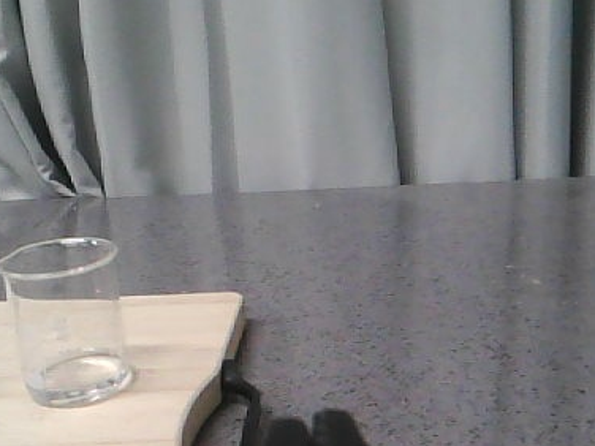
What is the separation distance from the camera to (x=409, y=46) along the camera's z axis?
0.743 meters

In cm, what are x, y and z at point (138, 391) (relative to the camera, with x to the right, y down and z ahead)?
(-7.0, 7.5, 34.2)

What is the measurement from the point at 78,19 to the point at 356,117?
0.278 metres

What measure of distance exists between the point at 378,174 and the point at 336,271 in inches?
9.81

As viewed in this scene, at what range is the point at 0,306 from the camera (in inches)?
17.84

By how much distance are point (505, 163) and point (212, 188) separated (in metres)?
0.292

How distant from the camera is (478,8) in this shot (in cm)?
71.4

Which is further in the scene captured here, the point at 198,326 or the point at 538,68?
the point at 538,68

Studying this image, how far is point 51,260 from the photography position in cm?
35.2

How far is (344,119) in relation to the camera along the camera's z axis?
0.748 metres

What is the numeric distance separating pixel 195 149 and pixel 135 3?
5.75 inches

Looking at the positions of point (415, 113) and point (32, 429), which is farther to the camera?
point (415, 113)

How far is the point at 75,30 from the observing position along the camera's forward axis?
0.751 m

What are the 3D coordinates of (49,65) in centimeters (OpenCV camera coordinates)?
(-23.1, -14.6, 74.1)

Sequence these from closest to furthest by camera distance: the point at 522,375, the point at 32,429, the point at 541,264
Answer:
the point at 32,429 < the point at 522,375 < the point at 541,264

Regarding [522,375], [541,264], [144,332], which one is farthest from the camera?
[541,264]

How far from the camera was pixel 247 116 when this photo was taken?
0.777 metres

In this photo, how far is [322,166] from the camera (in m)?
0.763

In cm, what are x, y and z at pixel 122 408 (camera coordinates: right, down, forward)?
(-7.4, 7.9, 32.9)

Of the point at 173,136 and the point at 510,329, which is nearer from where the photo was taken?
the point at 510,329

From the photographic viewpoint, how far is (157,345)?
38.7 centimetres

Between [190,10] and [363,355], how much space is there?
466mm

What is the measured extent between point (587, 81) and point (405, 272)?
338 millimetres
